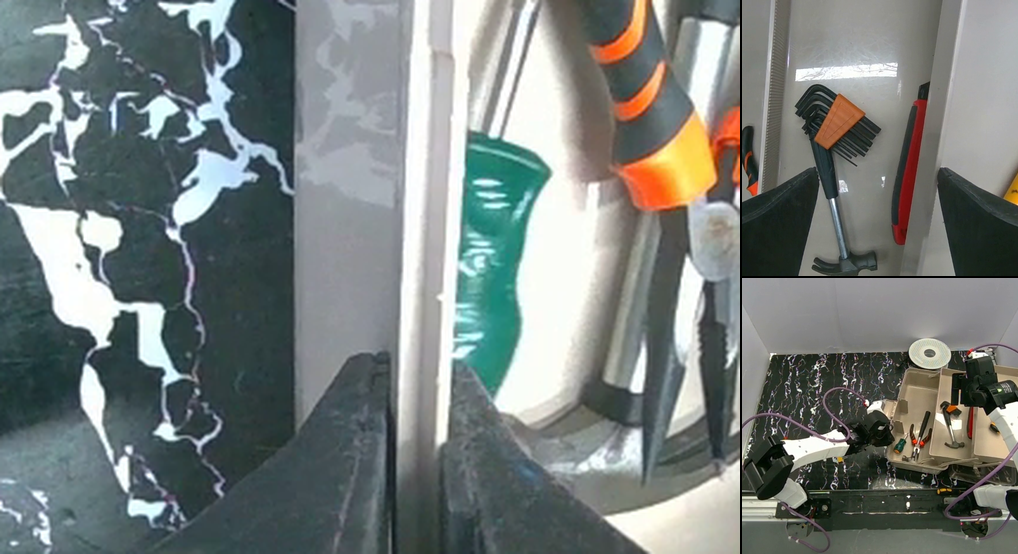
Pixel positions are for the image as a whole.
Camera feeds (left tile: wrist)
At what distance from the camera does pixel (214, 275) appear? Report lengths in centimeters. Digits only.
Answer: 21.3
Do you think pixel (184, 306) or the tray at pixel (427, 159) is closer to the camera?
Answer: tray at pixel (427, 159)
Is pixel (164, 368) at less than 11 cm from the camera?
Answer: nope
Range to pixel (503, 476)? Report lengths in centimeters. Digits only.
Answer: 9.8
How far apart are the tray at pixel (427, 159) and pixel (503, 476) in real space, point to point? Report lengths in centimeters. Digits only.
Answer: 3.5
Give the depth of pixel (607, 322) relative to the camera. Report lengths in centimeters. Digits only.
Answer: 24.5
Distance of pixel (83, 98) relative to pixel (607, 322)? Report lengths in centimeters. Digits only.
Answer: 13.0
